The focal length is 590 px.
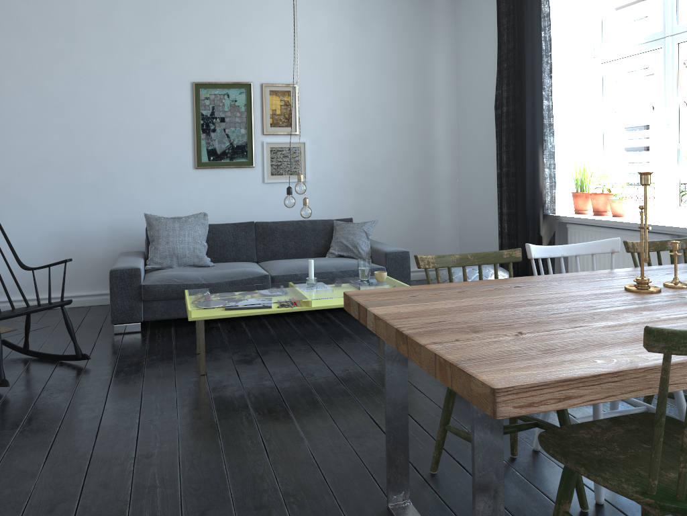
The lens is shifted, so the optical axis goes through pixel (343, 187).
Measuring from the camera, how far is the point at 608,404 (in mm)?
2847

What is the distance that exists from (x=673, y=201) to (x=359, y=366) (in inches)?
101

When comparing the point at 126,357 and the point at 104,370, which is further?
the point at 126,357

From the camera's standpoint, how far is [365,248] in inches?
207

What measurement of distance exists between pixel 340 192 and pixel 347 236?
770 millimetres

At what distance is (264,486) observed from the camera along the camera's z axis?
7.09ft

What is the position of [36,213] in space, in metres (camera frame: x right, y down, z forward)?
(-2.70, 0.23, 5.19)

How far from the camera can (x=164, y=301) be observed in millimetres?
4405

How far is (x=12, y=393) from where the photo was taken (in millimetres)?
3168

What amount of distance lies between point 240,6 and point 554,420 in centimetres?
453

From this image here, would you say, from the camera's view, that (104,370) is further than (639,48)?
No

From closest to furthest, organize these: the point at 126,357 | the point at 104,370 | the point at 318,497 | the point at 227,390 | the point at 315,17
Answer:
the point at 318,497, the point at 227,390, the point at 104,370, the point at 126,357, the point at 315,17

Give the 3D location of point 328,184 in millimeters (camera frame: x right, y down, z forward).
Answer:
(-152, -31, 5947)

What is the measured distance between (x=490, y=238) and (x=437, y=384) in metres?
2.81

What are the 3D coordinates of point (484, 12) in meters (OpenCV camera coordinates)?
(1.37, -1.70, 5.74)

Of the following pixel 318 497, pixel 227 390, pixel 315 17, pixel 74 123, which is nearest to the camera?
pixel 318 497

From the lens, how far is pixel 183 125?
18.2 ft

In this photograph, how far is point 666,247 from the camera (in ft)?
8.62

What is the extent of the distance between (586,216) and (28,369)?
4.01 m

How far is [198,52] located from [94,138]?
123 cm

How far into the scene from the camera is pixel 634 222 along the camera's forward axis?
3937 mm

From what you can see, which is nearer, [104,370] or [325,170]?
[104,370]

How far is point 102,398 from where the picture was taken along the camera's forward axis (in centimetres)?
306
